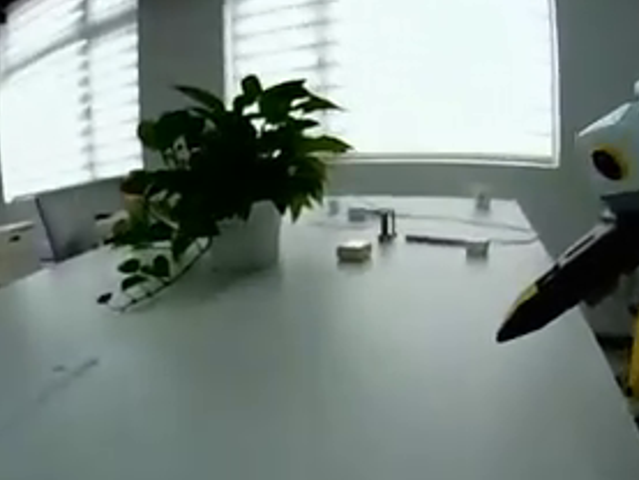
Q: From the camera's point of view, which is nearer: pixel (x=577, y=10) or pixel (x=14, y=435)?
A: pixel (x=14, y=435)
Q: Depth ordering question: pixel (x=554, y=229) in front of pixel (x=591, y=271) relative to the camera? Return a boolean.
A: false
Q: From where the camera stands, is pixel (x=483, y=211) or pixel (x=395, y=183) closer?
A: pixel (x=483, y=211)
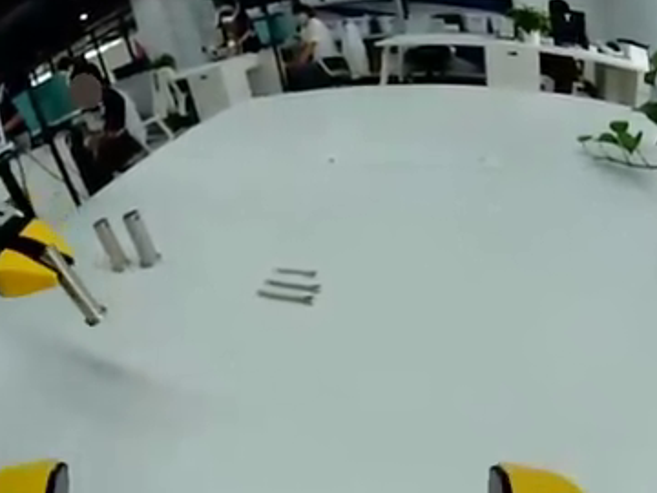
Q: From the camera's point of view, which is nearer: pixel (x=451, y=431) or pixel (x=400, y=382)?
A: pixel (x=451, y=431)
Q: Depth ordering question: pixel (x=517, y=73) in front of pixel (x=398, y=88) relative to the camera? Return a boolean.
A: false
Q: From where the camera stands, is pixel (x=466, y=68) or pixel (x=411, y=360) closer?
A: pixel (x=411, y=360)
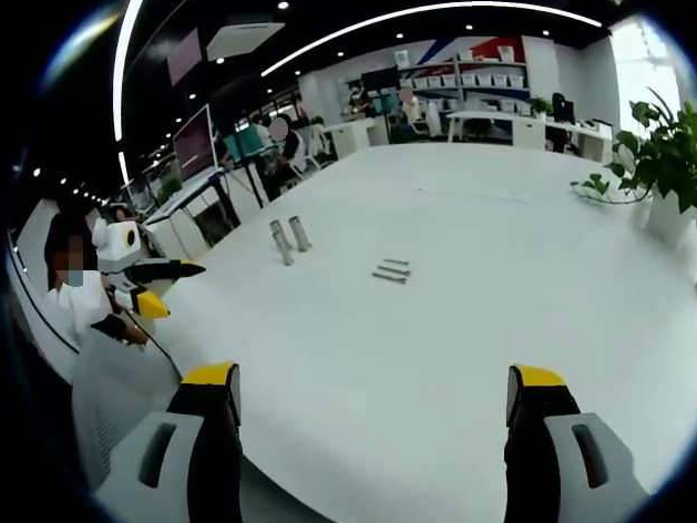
Q: From the camera's point of view, which is nearer: pixel (x=206, y=160) or pixel (x=491, y=356)?
A: pixel (x=491, y=356)
Q: Depth ordering question: pixel (x=447, y=346) in front of pixel (x=326, y=145) relative to the camera? Return a boolean.
A: true
Q: From where the camera stands, is pixel (x=393, y=93) or pixel (x=273, y=281) closer?
A: pixel (x=273, y=281)
